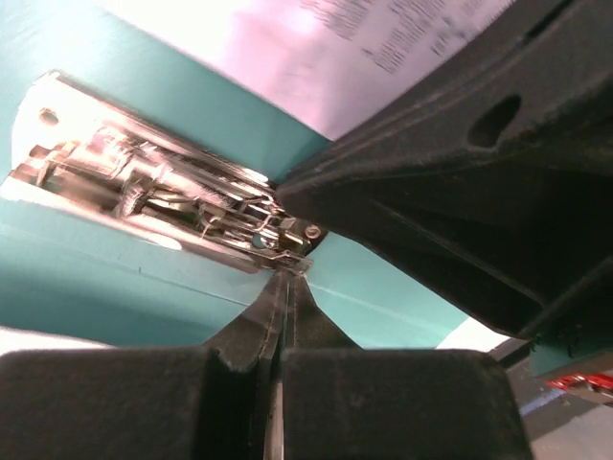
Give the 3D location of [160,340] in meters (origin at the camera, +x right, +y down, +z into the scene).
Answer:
(-0.063, 0.045, 0.158)

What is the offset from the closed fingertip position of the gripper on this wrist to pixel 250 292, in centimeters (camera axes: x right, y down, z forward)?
(-1.7, 0.5, 0.3)

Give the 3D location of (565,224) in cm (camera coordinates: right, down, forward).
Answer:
(5.1, -0.2, 7.3)

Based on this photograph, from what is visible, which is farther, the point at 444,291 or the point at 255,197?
the point at 255,197

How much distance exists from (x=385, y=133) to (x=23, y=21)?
8.9 centimetres

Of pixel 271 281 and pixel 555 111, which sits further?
pixel 271 281

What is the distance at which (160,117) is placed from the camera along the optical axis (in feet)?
0.342

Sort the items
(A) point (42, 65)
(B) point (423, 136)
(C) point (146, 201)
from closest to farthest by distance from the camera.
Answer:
(B) point (423, 136), (A) point (42, 65), (C) point (146, 201)

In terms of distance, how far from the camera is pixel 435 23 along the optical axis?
0.351 feet

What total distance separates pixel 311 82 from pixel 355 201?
38 millimetres

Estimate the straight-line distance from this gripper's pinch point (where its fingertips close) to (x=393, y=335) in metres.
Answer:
0.076

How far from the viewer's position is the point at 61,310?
0.137 metres

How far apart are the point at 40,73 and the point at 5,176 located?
0.032 m

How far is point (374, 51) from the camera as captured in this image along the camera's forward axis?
0.108 metres

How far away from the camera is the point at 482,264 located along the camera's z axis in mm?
86

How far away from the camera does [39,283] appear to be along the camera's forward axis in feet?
0.420

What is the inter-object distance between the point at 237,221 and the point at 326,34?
0.212 ft

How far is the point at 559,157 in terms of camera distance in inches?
2.01

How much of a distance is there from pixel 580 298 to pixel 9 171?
14.3 centimetres

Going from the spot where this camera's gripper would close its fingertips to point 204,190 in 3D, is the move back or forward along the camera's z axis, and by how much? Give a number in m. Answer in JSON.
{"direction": "back", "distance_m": 0.030}

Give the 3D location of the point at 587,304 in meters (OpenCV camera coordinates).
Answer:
(0.053, 0.013, 0.070)

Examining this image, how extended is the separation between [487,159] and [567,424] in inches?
13.85

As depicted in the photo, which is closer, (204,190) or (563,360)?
(563,360)

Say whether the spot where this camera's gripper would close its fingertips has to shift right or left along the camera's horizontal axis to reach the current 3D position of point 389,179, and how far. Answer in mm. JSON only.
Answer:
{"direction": "right", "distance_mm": 25}

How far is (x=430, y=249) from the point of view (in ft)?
0.342

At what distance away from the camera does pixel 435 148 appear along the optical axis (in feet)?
0.214

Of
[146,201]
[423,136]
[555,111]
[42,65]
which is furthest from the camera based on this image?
[146,201]
